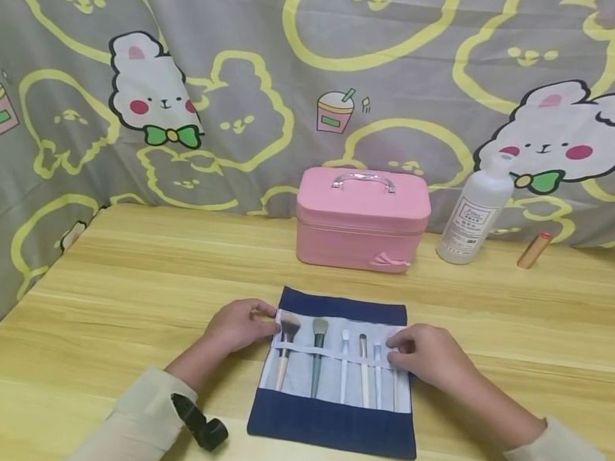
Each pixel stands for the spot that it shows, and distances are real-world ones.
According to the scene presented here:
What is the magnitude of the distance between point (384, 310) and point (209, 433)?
0.981 ft

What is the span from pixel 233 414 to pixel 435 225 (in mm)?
483

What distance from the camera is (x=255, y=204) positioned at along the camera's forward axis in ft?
2.246

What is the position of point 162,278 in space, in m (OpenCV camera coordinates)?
(-0.239, 0.088, 0.583)

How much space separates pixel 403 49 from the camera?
0.477 meters

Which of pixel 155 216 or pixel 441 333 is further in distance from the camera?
pixel 155 216

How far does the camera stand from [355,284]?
0.584 m

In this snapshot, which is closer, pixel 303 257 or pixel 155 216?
pixel 303 257

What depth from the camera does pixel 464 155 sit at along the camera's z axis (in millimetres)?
577

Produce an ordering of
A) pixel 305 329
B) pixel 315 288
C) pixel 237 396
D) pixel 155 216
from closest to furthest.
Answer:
1. pixel 237 396
2. pixel 305 329
3. pixel 315 288
4. pixel 155 216

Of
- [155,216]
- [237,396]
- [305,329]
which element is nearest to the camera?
[237,396]

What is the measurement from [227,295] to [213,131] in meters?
0.286

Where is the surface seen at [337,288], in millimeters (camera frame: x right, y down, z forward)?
(47, 103, 577)

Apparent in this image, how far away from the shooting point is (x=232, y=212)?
2.348 feet

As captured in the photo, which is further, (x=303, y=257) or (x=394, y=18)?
(x=303, y=257)

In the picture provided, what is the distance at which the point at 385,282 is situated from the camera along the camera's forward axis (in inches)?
23.25

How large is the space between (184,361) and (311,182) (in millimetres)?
337

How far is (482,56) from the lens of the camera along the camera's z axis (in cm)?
47.8

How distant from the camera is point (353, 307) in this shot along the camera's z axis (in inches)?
21.48

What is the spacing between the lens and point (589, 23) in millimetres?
445

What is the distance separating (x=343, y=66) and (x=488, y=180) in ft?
0.879

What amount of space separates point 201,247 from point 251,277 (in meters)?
0.122

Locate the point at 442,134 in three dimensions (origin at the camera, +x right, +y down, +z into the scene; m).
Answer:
(0.200, -0.158, 0.558)
